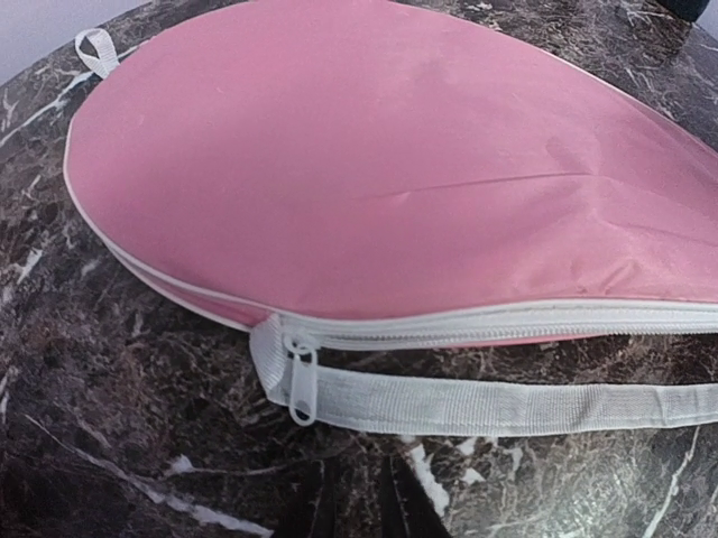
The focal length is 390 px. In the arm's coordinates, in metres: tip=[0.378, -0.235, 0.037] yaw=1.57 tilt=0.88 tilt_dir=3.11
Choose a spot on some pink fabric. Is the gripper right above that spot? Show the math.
Pink fabric: at (350, 159)
Going straight down, the gripper lands at: (355, 469)
Gap right in the picture: about -0.001 m
Gap up in the picture: about 0.118 m
Picture right, in the arm's axes = (cos(yaw), sin(yaw)) = (cos(1.57), sin(1.57)) = (0.001, 1.000)
Picture up, in the arm's axes = (-sin(yaw), cos(yaw)) = (-1.000, 0.001)
Move = gap right * picture right + gap up * picture up = -0.001 * (0.001, 1.000) + 0.118 * (-1.000, 0.001) = (-0.118, -0.001) m
Goal = tip + move = (0.378, -0.235) + (-0.118, -0.001) = (0.260, -0.236) m
Distance to move = sqrt((-0.118)^2 + (-0.001)^2) = 0.118 m
Lined up (within 0.02 m)? 0.118 >= 0.02, so no
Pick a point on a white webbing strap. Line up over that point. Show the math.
White webbing strap: at (365, 402)
Going straight down, the gripper lands at: (355, 469)
Gap right in the picture: about 0.003 m
Gap up in the picture: about 0.023 m
Picture right, in the arm's axes = (cos(yaw), sin(yaw)) = (cos(1.57), sin(1.57)) = (0.001, 1.000)
Picture up, in the arm's axes = (-sin(yaw), cos(yaw)) = (-1.000, 0.001)
Move = gap right * picture right + gap up * picture up = 0.003 * (0.001, 1.000) + 0.023 * (-1.000, 0.001) = (-0.023, 0.003) m
Goal = tip + move = (0.378, -0.235) + (-0.023, 0.003) = (0.355, -0.232) m
Distance to move = sqrt((-0.023)^2 + 0.003^2) = 0.023 m
Lined up already (within 0.02 m)? 0.023 >= 0.02, so no
